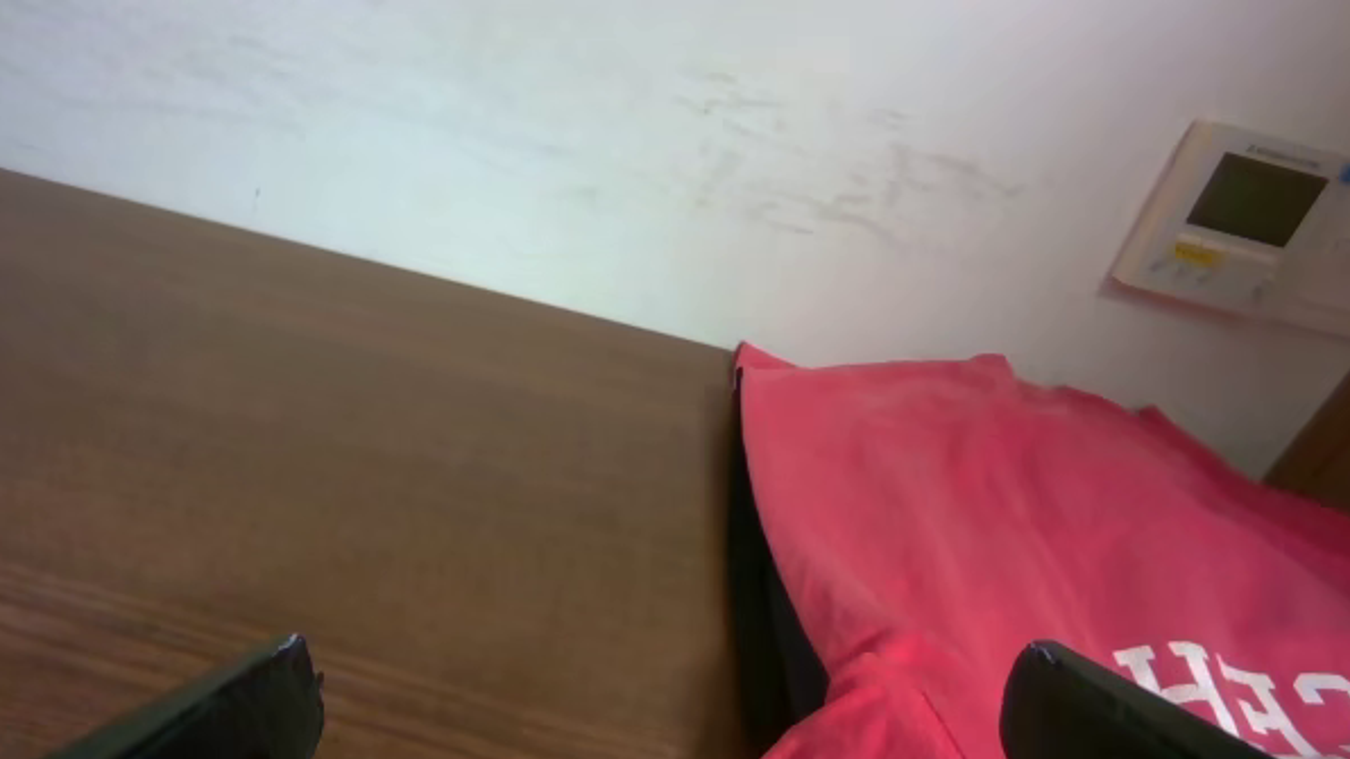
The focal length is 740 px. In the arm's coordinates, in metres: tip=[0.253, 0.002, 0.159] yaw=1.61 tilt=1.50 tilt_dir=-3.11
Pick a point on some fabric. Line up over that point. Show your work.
Fabric: at (997, 513)
Spot straight below the gripper: below the picture
Gap right in the picture ≈ 0.216 m
Gap up in the picture ≈ 0.263 m
Picture right, in the arm's axes = (cos(yaw), sin(yaw)) = (cos(1.61), sin(1.61)) = (-0.039, 0.999)
Picture up, in the arm's axes = (-sin(yaw), cos(yaw)) = (-0.999, -0.039)
Move = gap right × picture right + gap up × picture up = 0.216 × (-0.039, 0.999) + 0.263 × (-0.999, -0.039) = (-0.271, 0.206) m
Target = tip + move = (0.253, 0.002) + (-0.271, 0.206) = (-0.018, 0.208) m
Distance to move = √((-0.271)² + 0.206²) = 0.340 m
Lined up before moving (within 0.02 m)? 0.340 ≥ 0.02, so no
